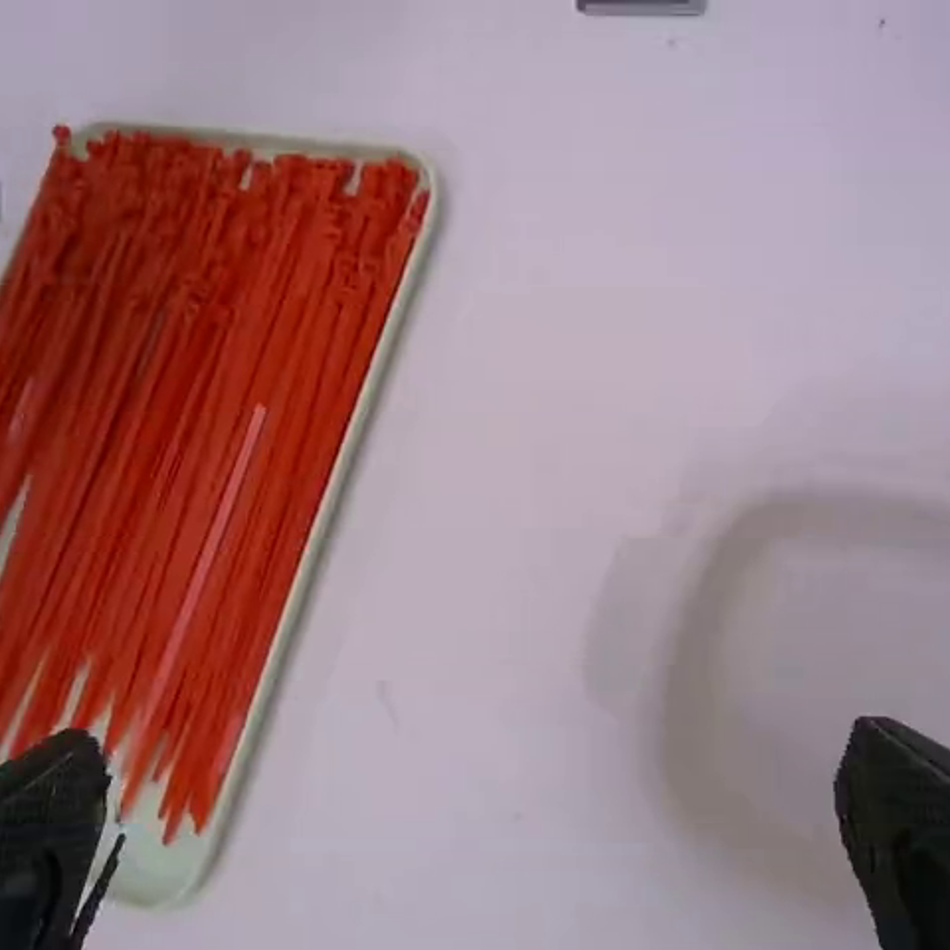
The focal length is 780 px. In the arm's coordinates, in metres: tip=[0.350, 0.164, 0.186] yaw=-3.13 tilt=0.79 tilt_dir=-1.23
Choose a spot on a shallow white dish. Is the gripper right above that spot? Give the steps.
Shallow white dish: pixel (943, 614)
Where the gripper would land: (657, 728)
Gap right in the picture ≈ 0.102 m
Gap up in the picture ≈ 0.038 m
Picture right, in the arm's axes = (cos(yaw), sin(yaw)) = (cos(-3.13), sin(-3.13)) = (-1.000, -0.012)
Picture up, in the arm's axes = (-sin(yaw), cos(yaw)) = (0.012, -1.000)
Move = gap right * picture right + gap up * picture up = 0.102 * (-1.000, -0.012) + 0.038 * (0.012, -1.000) = (-0.102, -0.039) m
Goal = tip + move = (0.350, 0.164) + (-0.102, -0.039) = (0.248, 0.125) m
Length of the move = sqrt((-0.102)^2 + (-0.039)^2) = 0.109 m
Lined up (within 0.02 m)? 0.109 >= 0.02, so no
